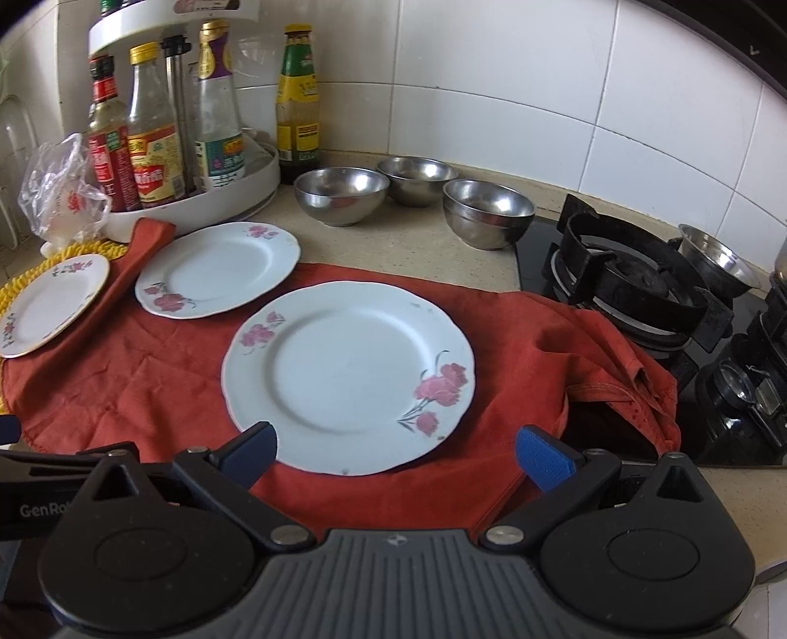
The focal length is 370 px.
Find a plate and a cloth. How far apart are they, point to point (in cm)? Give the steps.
Plate: at (348, 378), depth ≈ 25.4 cm
Cloth: at (137, 389), depth ≈ 23.0 cm
Gap across the image ≈ 16.8 cm
Depth gap = 25.4 - 23.0 = 2.4 cm
Distance = sqrt(gap across the image^2 + depth gap^2) = sqrt(16.8^2 + 2.4^2) = 17.0 cm
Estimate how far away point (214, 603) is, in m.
0.036
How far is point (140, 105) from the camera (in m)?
0.269
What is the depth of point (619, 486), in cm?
7.4
